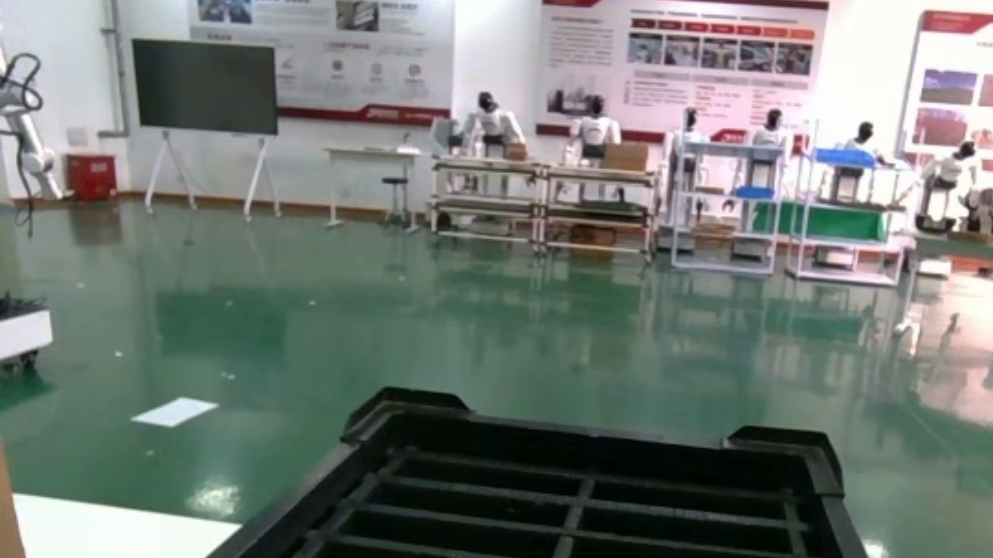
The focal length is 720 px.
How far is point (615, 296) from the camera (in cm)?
490.4
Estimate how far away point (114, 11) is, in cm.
641.2
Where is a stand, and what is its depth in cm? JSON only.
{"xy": [200, 89], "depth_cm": 633.9}
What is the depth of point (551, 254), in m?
6.030
